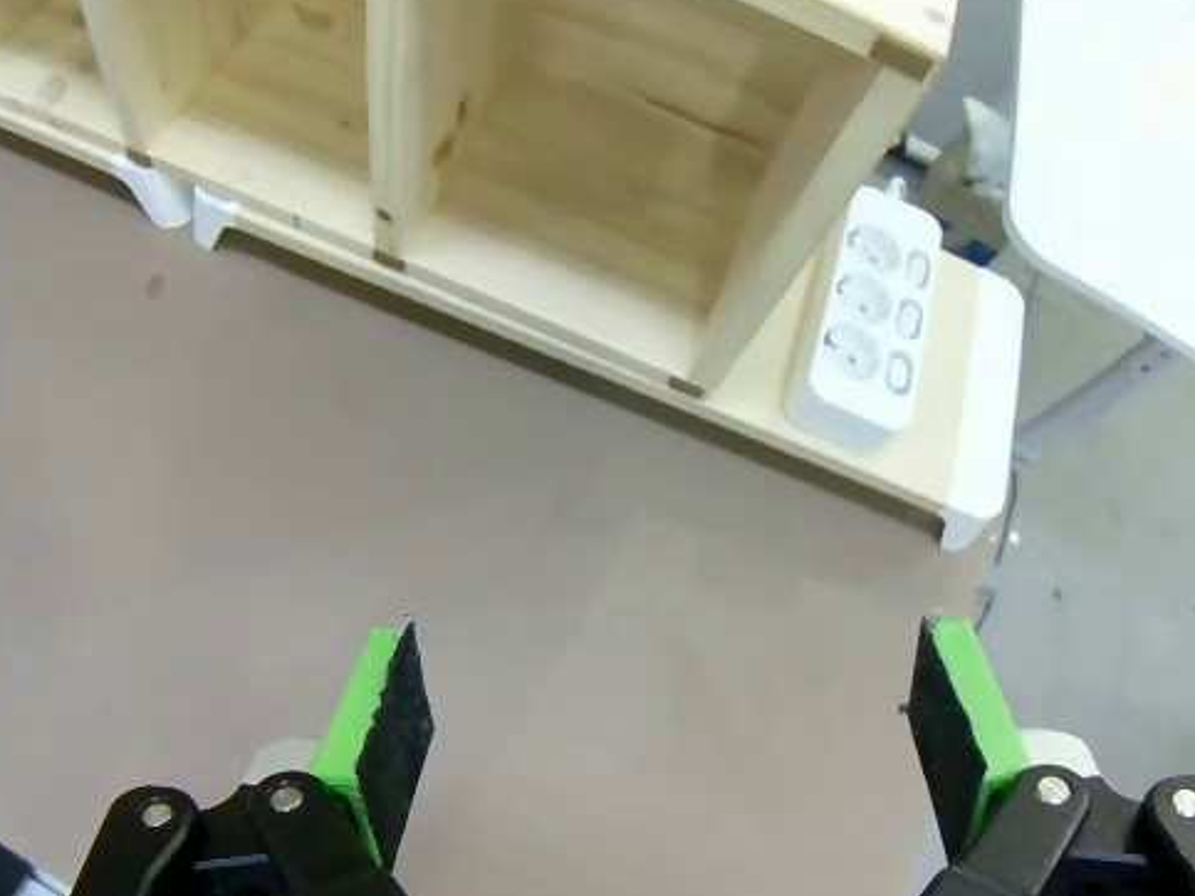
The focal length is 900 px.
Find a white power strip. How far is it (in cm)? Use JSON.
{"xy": [869, 318], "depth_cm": 54.0}
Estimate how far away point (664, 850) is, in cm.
46.4
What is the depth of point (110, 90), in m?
0.442
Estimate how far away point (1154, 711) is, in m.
1.556
